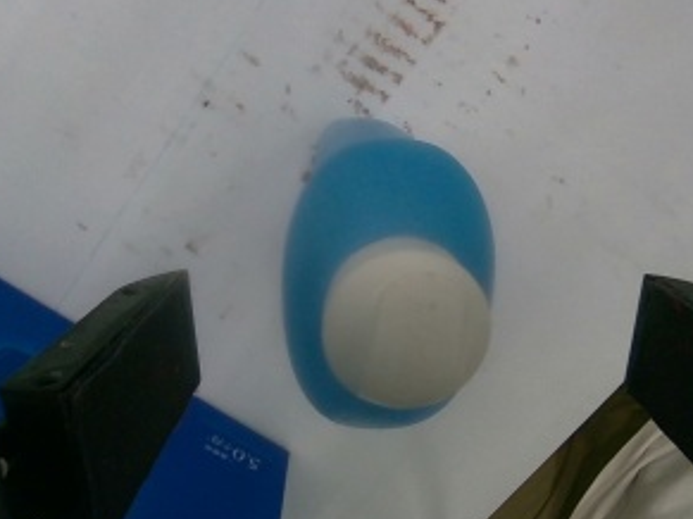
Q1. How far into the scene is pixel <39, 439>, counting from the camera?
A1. ~6.3 cm

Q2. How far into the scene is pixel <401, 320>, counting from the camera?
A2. ~9.1 cm

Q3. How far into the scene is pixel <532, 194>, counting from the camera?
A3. ~28.4 cm

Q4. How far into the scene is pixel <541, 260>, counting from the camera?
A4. ~29.5 cm

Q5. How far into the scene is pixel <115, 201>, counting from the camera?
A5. ~27.6 cm

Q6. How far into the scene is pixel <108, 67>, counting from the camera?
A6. ~25.8 cm

